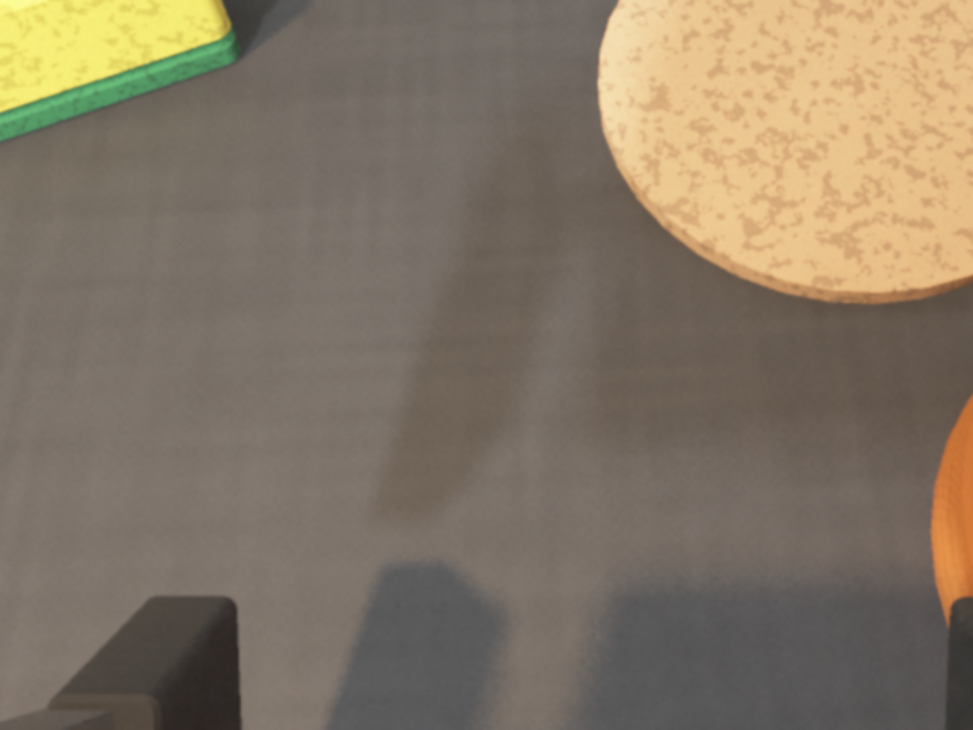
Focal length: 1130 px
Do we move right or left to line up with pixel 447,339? left
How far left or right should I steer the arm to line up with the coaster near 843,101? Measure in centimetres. right: 4.5
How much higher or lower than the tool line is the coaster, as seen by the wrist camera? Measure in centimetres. up: 6.9
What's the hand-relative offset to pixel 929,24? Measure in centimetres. right: 6.3, then up: 8.3, then forward: 9.6
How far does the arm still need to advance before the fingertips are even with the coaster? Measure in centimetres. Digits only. 8.6
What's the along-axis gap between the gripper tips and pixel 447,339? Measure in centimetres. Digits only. 6.3
